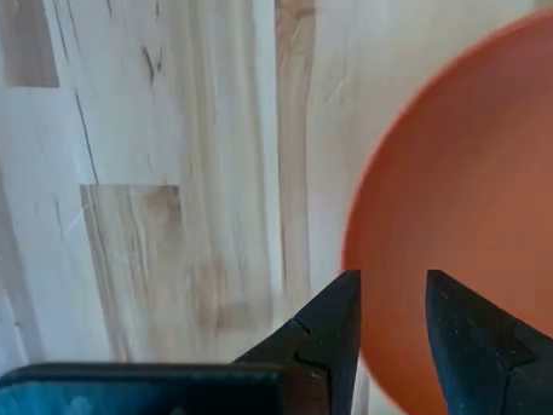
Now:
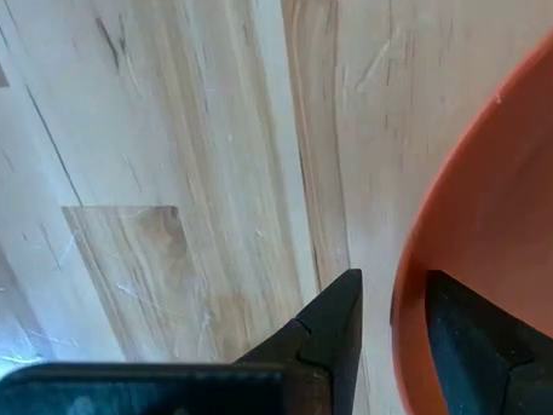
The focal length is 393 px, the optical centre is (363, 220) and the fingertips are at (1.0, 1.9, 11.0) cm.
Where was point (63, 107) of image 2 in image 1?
[101, 106]
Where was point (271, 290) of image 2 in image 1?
[246, 256]
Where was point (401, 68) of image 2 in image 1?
[351, 97]
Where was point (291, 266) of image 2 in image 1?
[262, 234]
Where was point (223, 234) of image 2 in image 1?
[212, 211]
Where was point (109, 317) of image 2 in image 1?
[98, 281]
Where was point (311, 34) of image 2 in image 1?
[293, 72]
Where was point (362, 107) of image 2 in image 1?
[324, 122]
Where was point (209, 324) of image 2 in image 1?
[190, 287]
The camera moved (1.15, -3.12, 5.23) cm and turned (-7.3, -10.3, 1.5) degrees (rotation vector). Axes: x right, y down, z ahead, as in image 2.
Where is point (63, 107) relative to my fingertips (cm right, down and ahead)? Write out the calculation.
Match in image 1: (101, 106)
Lens distortion: small
Corrected for the turn = (101, 106) rotated by (7.3, 10.3, -1.5) degrees = (181, 69)
Shift in x = 181 − 63 = 118 px
Pixels from centre = 181 − 363 = -182 px
Depth = (focal length × move right − pixels from centre × move ahead) ÷ shift = (393 × 1.15 − (-182) × 5.23) ÷ 118 = (451.95 − (-951.86)) ÷ 118 = 1403.81 ÷ 118 = 11.9 cm
Right of the camera = (x − centre x) × depth ÷ focal length = (63 − 363) × 11.9 ÷ 393 = -9.1 cm
Down from the camera = (y − centre y) × depth ÷ focal length = (107 − 220) × 11.9 ÷ 393 = -3.4 cm
Offset = (right, down, depth) − fingertips = (-9.1, -3.4, 11.9) − (1.0, 1.9, 11.0) = (-10.1, -5.3, 0.9) cm
Between the fingers? no
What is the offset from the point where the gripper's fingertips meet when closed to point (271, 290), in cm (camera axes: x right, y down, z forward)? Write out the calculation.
Match in image 1: (246, 256)
Lens distortion: small
Corrected for the turn = (246, 256) rotated by (7.3, 10.3, -1.5) degrees = (320, 207)
Shift in y = 207 − 290 = -83 px
Pixels from centre = 207 − 220 = -13 px
Depth = (focal length × move down − pixels from centre × move ahead) ÷ shift = (393 × (-3.12) − (-13) × 5.23) ÷ (-83) = (-1226.16 − (-67.99)) ÷ (-83) = -1158.17 ÷ (-83) = 14.0 cm
Right of the camera = (x − centre x) × depth ÷ focal length = (271 − 363) × 14.0 ÷ 393 = -3.3 cm
Down from the camera = (y − centre y) × depth ÷ focal length = (290 − 220) × 14.0 ÷ 393 = 2.5 cm
Offset = (right, down, depth) − fingertips = (-3.3, 2.5, 14.0) − (1.0, 1.9, 11.0) = (-4.3, 0.6, 3.0) cm
Between the fingers? no
